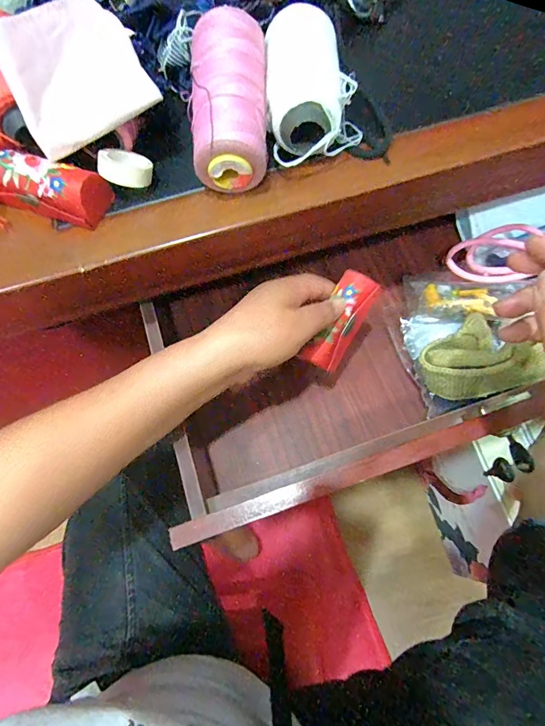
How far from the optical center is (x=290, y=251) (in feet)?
1.05

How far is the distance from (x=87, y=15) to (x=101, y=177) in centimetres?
9.9

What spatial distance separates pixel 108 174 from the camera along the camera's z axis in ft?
0.88

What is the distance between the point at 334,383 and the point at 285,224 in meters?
0.19

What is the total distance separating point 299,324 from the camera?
0.28m

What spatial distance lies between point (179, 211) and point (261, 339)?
4.38 inches

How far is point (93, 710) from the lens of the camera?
228mm

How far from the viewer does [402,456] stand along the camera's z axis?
28.5 centimetres

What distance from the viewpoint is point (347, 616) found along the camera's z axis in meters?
0.81

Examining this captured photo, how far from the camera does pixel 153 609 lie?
45.3 cm

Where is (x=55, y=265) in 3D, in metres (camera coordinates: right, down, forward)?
(-0.149, -0.067, 0.266)

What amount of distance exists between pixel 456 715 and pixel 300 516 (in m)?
0.58

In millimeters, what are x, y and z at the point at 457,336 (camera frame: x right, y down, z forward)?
(168, -24, 351)

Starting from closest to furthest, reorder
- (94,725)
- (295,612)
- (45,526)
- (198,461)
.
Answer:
(94,725) < (45,526) < (198,461) < (295,612)

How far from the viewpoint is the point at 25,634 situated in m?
0.84

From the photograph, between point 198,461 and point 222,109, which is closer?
point 222,109

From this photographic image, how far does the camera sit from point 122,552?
0.45 meters

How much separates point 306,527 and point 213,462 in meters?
0.58

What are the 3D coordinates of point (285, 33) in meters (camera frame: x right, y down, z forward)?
(0.010, -0.238, 0.278)

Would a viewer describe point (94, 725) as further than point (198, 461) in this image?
No

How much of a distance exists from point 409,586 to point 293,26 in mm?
946

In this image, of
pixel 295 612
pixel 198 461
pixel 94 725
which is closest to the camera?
pixel 94 725

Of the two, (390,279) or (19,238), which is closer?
(19,238)
